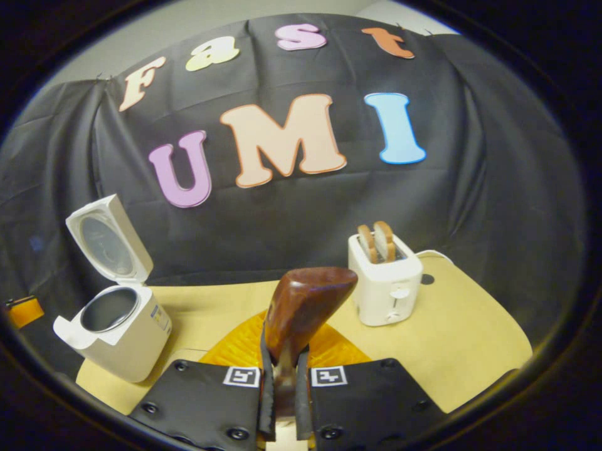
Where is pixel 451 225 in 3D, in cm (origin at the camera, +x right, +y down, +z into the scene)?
(59.4, -0.5, 62.7)

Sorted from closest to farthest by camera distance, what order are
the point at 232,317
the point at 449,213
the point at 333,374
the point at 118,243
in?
the point at 333,374 < the point at 118,243 < the point at 232,317 < the point at 449,213

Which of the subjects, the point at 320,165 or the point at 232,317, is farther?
the point at 320,165

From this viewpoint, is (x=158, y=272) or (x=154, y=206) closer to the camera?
(x=154, y=206)

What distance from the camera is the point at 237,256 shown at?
726 mm

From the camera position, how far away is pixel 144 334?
0.251m

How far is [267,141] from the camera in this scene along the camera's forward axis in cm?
58.8

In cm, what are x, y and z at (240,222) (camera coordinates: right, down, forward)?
(-21.2, -1.2, 68.3)

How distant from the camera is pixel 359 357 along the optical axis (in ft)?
0.256

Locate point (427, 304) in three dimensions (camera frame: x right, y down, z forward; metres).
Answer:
(0.325, 0.220, 0.395)

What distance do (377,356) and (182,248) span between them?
2.569ft

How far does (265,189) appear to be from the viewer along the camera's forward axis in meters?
0.645

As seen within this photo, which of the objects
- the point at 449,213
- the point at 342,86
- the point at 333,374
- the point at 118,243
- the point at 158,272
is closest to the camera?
the point at 333,374

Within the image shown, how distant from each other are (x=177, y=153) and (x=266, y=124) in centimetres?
34.5

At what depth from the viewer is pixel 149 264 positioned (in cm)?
35.2

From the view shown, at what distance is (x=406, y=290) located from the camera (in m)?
0.326

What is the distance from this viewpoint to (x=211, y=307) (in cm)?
50.2

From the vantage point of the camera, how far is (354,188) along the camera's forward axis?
25.17 inches

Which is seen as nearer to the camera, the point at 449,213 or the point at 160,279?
the point at 449,213

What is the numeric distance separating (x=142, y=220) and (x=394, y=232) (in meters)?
0.987

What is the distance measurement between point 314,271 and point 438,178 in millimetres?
739

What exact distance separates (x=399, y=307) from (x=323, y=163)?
20.17 inches

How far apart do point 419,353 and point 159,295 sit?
2.683 ft
